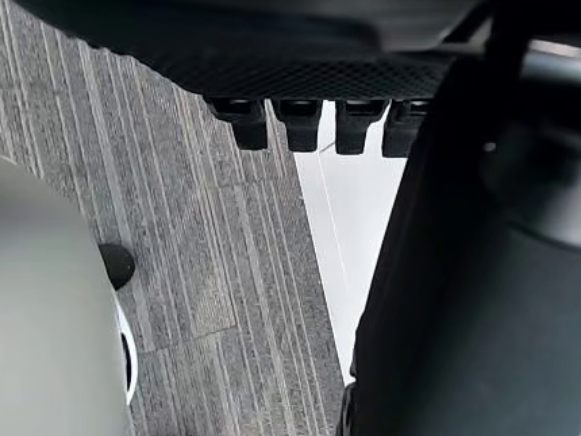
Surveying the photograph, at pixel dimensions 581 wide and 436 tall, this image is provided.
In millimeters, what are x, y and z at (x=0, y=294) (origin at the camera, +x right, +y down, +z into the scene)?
(-84, 22, 125)

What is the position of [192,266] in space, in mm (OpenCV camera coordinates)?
(-142, 71, 606)

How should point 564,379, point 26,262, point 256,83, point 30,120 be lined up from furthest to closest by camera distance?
point 30,120 → point 26,262 → point 256,83 → point 564,379

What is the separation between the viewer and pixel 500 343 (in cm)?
4.2

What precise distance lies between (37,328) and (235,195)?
1.678 ft

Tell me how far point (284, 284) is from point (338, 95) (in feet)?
1.891

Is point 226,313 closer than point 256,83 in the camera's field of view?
No

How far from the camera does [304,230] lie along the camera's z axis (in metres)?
0.665

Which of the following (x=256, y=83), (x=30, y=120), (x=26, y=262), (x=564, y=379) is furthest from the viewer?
(x=30, y=120)

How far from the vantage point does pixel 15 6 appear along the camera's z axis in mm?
568

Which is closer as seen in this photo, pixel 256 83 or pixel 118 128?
pixel 256 83

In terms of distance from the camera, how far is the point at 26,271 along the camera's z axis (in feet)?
0.444

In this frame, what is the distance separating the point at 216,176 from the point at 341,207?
0.670 feet

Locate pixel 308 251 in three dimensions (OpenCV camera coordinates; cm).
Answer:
(3.1, 5.5, 66.3)

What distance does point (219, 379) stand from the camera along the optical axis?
1.961 feet

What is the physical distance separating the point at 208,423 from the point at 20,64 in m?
0.553

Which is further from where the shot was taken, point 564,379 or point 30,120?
point 30,120

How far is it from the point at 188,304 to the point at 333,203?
0.255 metres

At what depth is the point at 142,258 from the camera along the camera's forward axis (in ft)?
1.929

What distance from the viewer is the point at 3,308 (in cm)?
12.3

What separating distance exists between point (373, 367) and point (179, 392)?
594 millimetres

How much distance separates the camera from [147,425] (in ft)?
1.852

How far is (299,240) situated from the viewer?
2.164 feet
